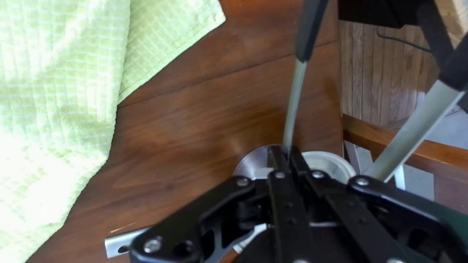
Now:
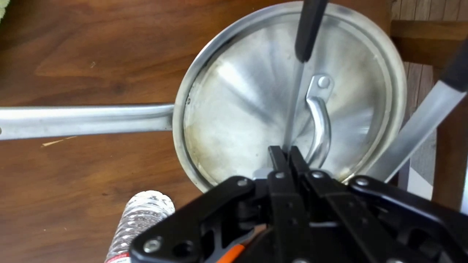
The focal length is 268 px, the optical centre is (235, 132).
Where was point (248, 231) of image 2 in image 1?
on the gripper
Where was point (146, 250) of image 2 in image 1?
on the gripper
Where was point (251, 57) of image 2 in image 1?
hidden
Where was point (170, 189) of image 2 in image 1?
hidden
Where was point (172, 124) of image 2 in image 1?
hidden
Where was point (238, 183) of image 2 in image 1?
on the gripper
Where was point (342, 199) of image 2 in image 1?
on the gripper
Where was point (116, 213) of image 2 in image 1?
out of view
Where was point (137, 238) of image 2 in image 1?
on the gripper
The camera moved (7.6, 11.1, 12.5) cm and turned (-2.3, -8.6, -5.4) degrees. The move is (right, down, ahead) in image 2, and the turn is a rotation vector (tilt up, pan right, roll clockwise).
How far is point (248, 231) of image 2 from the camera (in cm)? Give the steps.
Match in image 1: it moves with the camera, so can't triangulate
Estimated depth: about 12.3 cm
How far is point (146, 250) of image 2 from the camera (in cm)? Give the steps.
Match in image 1: it moves with the camera, so can't triangulate
Estimated depth: about 8.2 cm
